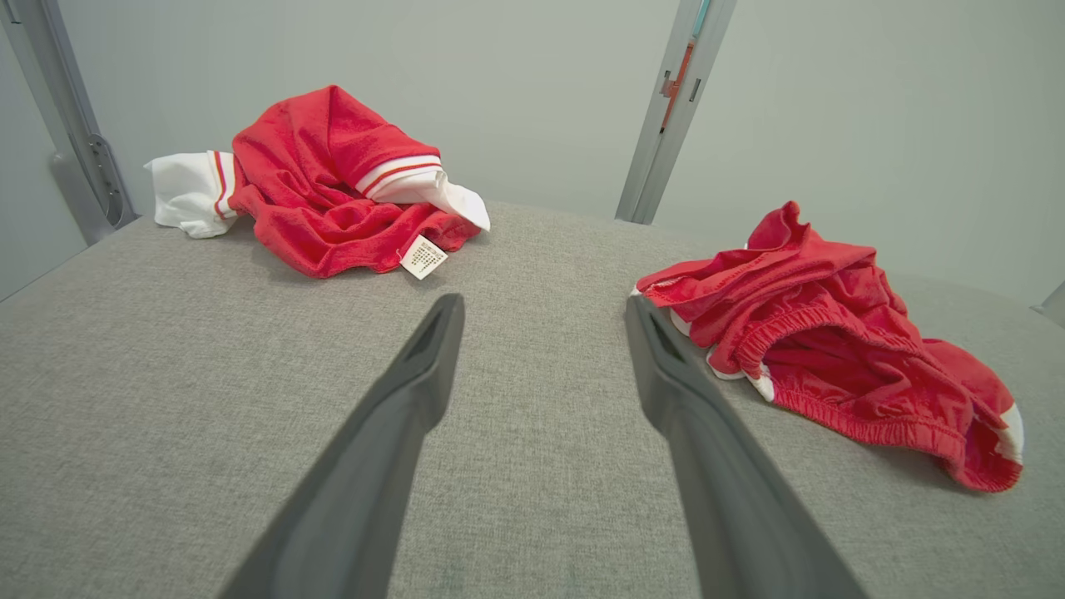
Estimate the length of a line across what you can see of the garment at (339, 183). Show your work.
Actual size ~ 20.0 cm
Opposite edges: (185, 230), (438, 154)
Apparent size = sqrt((438 - 185)**2 + (230 - 154)**2) = 264 px
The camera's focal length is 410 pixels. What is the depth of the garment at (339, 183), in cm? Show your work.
Distance = focal length * actual size / apparent size = 410 * 20.0 / 264 = 31.1 cm
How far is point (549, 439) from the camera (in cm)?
20.8
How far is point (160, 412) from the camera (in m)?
0.187
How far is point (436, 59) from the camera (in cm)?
63.8
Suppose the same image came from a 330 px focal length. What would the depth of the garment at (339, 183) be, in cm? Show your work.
Distance = focal length * actual size / apparent size = 330 * 20.0 / 264 = 25.0 cm
